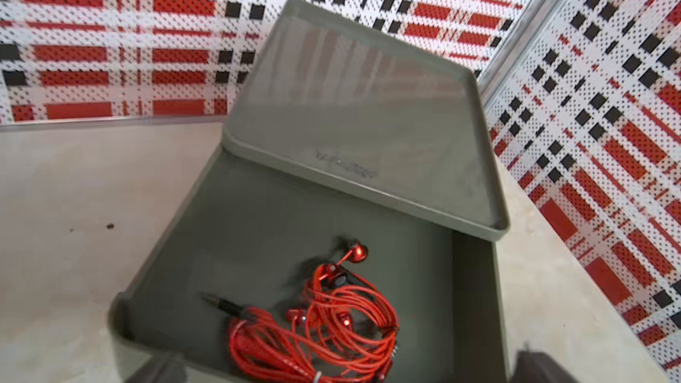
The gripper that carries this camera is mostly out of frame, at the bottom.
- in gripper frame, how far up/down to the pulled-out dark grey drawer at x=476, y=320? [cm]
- Down 11.3cm
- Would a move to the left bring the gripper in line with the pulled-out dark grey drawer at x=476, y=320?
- No
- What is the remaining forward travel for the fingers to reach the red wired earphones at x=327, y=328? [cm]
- 9.9cm
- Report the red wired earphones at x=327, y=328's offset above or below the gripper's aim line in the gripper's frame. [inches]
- Down 4.0in
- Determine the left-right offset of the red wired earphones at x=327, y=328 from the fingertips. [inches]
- Left 0.4in
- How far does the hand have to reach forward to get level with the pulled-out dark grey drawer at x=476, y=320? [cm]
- 11.4cm
